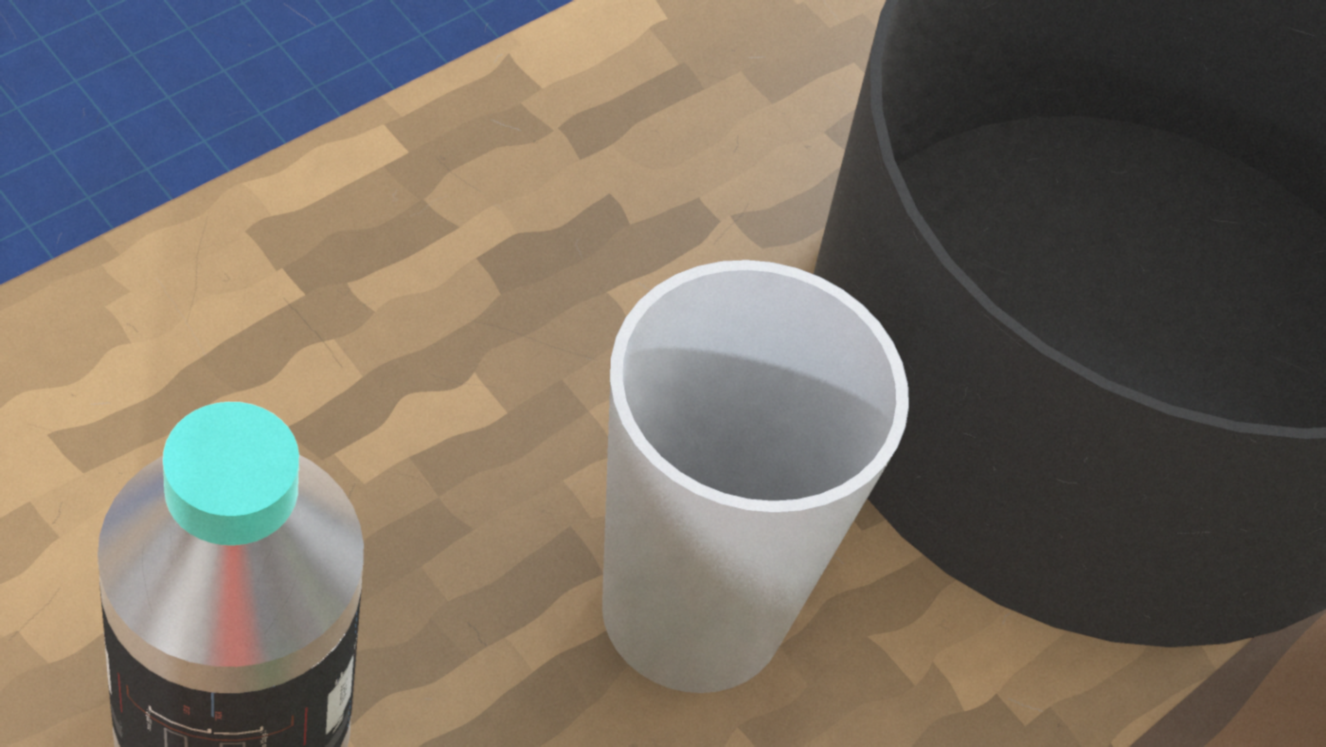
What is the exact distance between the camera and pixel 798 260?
81.0cm

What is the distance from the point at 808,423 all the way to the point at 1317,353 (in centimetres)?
20.1

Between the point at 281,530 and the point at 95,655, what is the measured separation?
0.426 feet

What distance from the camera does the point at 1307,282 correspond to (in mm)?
826

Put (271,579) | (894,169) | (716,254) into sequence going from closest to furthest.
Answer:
(271,579), (894,169), (716,254)

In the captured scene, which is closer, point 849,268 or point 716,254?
point 849,268

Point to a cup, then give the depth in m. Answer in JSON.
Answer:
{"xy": [745, 426], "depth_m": 0.708}

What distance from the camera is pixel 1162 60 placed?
2.721 feet

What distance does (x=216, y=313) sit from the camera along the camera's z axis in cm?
77.1

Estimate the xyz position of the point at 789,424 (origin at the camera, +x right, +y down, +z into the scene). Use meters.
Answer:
(0.034, 0.013, 0.700)

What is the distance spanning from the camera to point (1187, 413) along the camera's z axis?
653 millimetres

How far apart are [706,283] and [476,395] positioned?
0.127 m

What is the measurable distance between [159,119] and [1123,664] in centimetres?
130.4

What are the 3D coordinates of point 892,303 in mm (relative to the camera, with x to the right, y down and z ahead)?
(61, -19, 703)

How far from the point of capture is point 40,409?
745mm

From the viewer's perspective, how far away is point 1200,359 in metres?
0.804

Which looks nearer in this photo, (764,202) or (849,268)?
(849,268)

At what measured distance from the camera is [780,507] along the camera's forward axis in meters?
0.623
